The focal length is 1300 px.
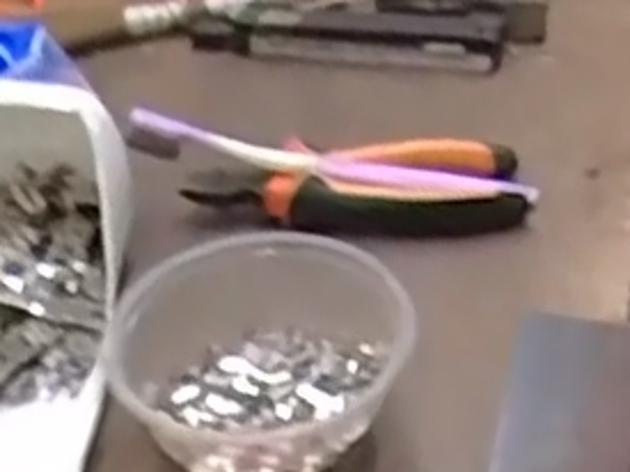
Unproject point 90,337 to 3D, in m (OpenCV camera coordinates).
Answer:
(-0.087, 0.039, 0.510)

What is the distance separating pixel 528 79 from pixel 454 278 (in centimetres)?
18.1

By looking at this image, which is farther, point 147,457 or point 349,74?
point 349,74

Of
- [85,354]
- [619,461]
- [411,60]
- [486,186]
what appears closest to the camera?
[619,461]

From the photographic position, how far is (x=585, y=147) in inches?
24.83

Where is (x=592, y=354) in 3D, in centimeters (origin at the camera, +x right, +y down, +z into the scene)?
(10.5, 4.5, 49.3)

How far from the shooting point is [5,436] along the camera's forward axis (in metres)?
0.487

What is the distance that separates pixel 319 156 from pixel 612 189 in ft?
0.449

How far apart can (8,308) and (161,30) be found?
0.270 metres

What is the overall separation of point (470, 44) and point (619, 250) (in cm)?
17.5

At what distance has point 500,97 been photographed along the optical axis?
0.689 metres

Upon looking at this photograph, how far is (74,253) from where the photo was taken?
21.54 inches

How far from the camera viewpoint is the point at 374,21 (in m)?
0.698

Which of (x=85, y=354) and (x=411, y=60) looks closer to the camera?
(x=85, y=354)

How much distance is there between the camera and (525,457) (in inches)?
18.19

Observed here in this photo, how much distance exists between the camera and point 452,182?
0.577 metres

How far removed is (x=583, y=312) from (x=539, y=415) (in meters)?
0.063

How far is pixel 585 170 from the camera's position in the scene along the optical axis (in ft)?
2.017

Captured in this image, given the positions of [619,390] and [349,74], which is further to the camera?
[349,74]

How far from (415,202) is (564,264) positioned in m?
0.073

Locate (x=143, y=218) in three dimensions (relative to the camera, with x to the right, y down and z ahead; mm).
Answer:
(-78, -8, 593)

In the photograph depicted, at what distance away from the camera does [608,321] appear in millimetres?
513

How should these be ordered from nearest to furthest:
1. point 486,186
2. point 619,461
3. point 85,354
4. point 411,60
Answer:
point 619,461, point 85,354, point 486,186, point 411,60
